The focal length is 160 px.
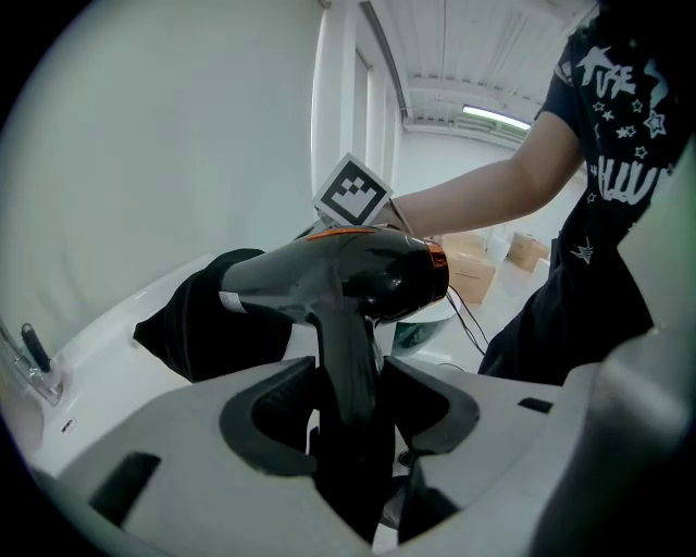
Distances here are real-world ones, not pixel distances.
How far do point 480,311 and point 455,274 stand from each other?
0.53 metres

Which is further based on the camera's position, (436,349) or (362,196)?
(436,349)

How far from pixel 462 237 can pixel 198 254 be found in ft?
7.92

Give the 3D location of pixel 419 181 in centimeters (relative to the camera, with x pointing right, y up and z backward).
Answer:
(168.1, 228.1, -338.5)

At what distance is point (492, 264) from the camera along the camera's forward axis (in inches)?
53.47

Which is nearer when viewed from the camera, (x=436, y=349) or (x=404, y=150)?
(x=436, y=349)

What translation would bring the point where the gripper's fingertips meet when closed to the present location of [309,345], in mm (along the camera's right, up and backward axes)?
(-65, -48, -121)

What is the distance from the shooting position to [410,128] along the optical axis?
2.93 metres

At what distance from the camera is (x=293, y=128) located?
2.202 ft

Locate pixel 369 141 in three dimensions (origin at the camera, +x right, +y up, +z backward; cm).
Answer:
(25.3, 162.5, -163.2)

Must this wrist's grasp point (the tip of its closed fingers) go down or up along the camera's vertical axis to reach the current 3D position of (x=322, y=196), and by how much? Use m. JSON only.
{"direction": "up", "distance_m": 0.142}

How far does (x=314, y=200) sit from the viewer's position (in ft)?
0.55

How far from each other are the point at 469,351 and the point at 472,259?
2.914 feet

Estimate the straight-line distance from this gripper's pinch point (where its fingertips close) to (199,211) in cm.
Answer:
65.3

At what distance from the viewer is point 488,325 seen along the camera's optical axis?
1.34m

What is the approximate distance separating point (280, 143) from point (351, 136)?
60.1 centimetres

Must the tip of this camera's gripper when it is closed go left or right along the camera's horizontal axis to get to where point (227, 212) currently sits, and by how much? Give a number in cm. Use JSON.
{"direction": "left", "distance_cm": 46.5}

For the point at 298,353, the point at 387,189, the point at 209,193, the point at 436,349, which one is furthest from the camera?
the point at 436,349

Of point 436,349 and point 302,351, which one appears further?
point 436,349

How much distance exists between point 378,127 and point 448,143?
108.53 inches

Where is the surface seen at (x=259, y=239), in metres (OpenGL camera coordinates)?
(-0.411, 0.174, -0.698)

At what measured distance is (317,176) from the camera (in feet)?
3.15

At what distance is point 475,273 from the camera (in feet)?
4.66

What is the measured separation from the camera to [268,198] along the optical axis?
0.69 meters

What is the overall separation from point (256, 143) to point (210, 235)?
435mm

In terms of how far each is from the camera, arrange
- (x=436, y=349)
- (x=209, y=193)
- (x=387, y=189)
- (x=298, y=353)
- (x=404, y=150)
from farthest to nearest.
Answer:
(x=404, y=150) > (x=436, y=349) > (x=209, y=193) > (x=298, y=353) > (x=387, y=189)

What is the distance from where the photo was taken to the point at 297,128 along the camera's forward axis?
2.292 feet
